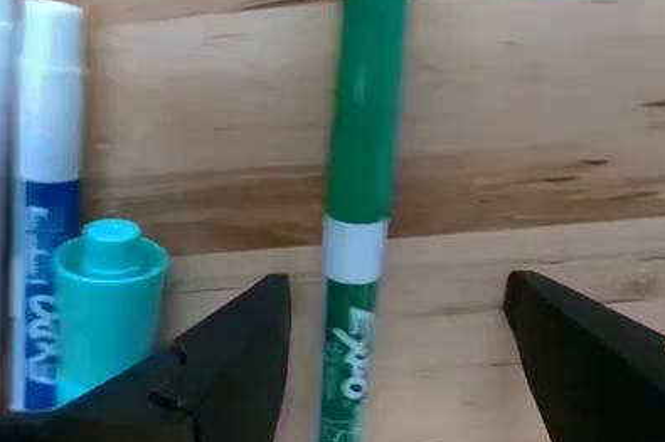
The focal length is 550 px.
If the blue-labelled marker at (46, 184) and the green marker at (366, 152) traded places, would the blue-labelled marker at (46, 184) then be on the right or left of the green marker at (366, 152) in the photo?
right
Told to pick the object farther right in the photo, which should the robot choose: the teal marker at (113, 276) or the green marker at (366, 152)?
the green marker
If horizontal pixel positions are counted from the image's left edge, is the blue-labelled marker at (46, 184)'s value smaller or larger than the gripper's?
smaller
